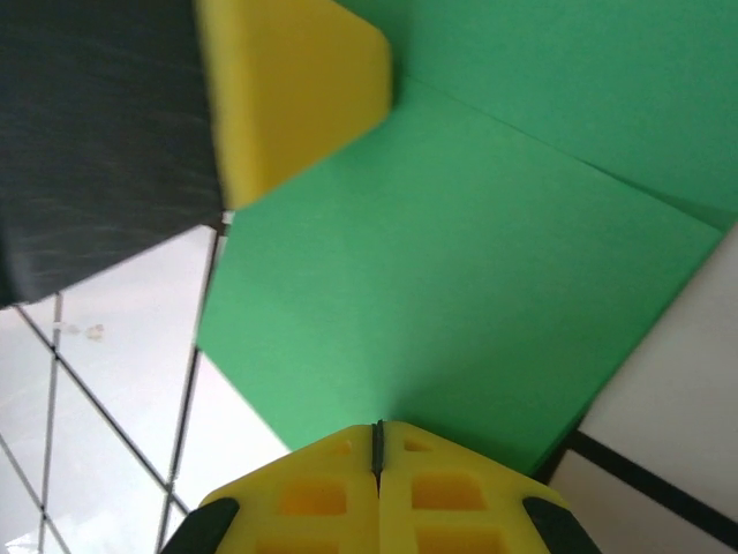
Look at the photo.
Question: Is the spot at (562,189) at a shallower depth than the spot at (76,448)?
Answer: Yes

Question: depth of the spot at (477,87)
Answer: 3 inches

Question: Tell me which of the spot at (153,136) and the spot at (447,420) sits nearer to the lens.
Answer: The spot at (153,136)

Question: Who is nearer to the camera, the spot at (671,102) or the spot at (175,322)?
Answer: The spot at (671,102)

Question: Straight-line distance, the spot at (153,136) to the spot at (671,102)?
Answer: 3 inches

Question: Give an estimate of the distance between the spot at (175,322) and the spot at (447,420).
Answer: 4 inches

